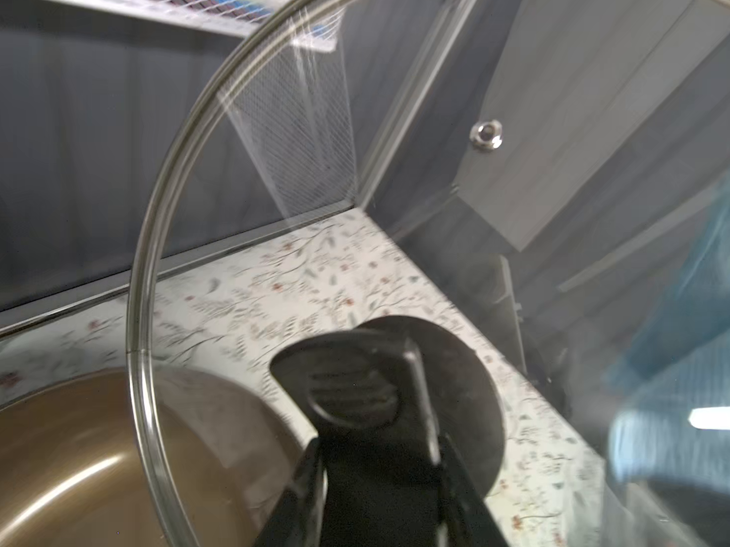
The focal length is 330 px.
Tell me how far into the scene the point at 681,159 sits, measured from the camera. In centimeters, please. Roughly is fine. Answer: 45
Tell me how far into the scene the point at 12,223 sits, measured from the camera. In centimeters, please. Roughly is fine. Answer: 33
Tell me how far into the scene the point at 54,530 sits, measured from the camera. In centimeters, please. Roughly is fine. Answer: 29
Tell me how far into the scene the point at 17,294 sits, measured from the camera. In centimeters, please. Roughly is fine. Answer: 39
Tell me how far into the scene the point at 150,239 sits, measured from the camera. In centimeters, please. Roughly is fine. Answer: 13
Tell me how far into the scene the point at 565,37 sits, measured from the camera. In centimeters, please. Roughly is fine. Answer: 48
